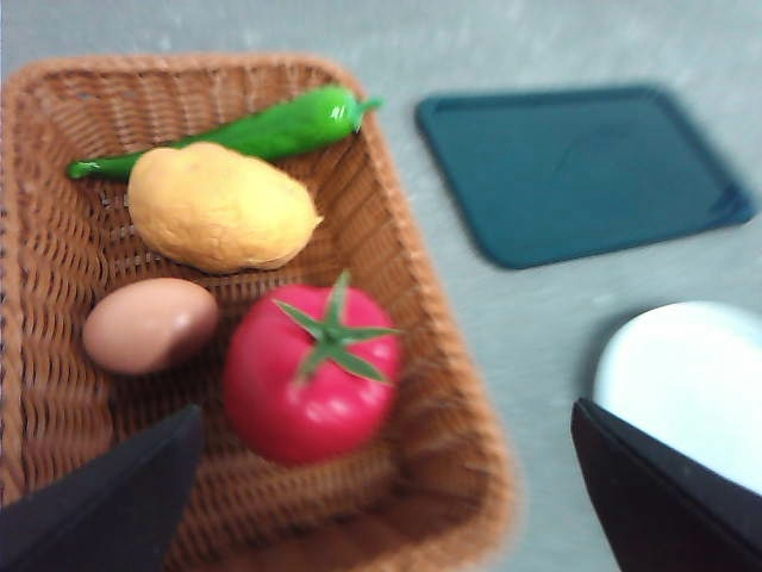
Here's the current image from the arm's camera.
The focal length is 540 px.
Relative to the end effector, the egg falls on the left.
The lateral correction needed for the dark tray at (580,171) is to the right.
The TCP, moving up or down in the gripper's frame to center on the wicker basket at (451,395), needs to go 7 cm down.
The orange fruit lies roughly 18 cm from the fingertips.
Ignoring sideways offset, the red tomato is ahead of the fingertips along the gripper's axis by 9 cm.
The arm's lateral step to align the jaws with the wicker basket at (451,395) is 3 cm to the right.
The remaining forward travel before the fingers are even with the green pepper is 22 cm.
